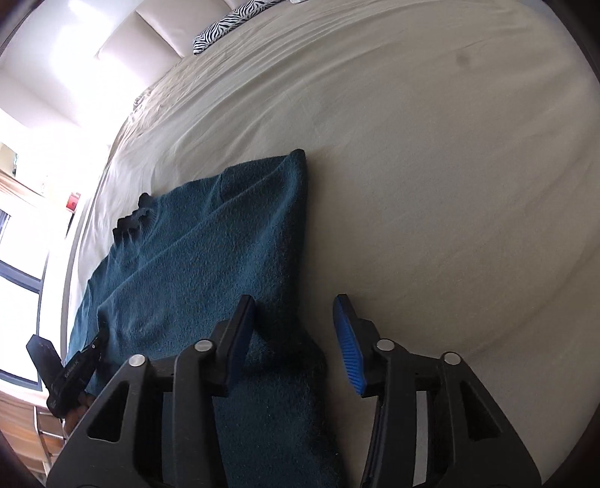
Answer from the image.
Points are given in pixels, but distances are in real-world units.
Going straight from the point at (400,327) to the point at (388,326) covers 6 millimetres.
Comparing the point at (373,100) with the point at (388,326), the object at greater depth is the point at (373,100).
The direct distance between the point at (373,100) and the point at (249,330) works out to 190 millimetres.
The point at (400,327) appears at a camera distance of 99 millimetres.
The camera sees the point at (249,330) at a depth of 101 millimetres.
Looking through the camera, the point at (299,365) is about 111 millimetres away.
